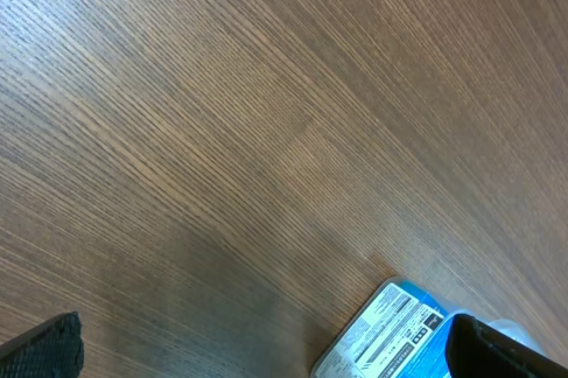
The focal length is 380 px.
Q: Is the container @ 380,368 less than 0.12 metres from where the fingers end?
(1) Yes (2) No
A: 2
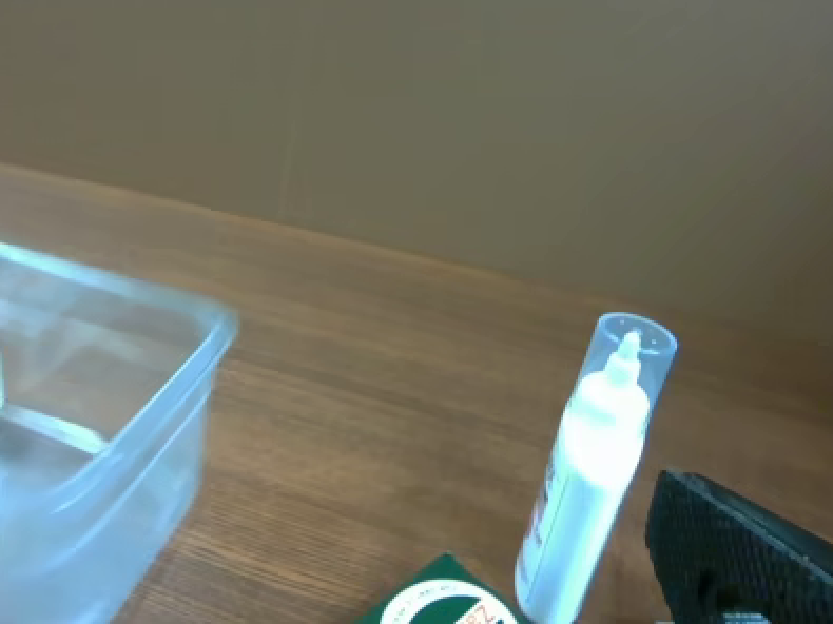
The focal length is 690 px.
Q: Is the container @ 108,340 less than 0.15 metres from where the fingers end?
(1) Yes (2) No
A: 2
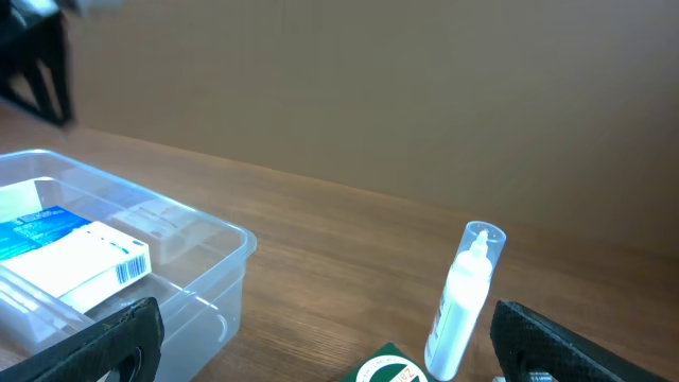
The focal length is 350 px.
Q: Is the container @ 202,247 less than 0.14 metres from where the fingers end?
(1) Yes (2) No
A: 2
